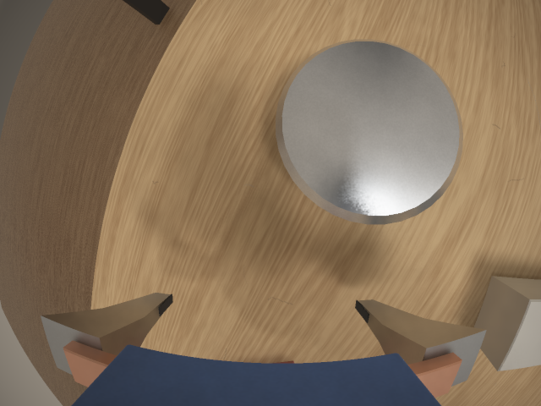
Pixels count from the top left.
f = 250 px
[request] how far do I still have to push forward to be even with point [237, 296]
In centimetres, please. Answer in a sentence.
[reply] Projected onto the approach axis, the distance from the fingertips to point [237, 296] comes to 3.8 cm.
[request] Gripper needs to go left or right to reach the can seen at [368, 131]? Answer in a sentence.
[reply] The lateral correction needed for the can seen at [368, 131] is to the right.
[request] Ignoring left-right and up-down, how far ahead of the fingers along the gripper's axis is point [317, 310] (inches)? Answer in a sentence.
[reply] Depth-wise, along the approach, point [317, 310] lies in front of the fingers by 0.9 in.
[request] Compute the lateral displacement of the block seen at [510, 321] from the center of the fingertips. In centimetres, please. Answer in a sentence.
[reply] The TCP must translate sideways to align with the block seen at [510, 321], by 12.4 cm right.
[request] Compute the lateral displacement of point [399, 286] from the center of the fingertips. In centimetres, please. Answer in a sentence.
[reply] Relative to the jaws, the side-to-side position of point [399, 286] is 7.5 cm right.
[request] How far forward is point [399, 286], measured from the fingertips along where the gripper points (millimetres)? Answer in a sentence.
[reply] Measured along the approach axis, the fingertips are short of point [399, 286] by 9 mm.
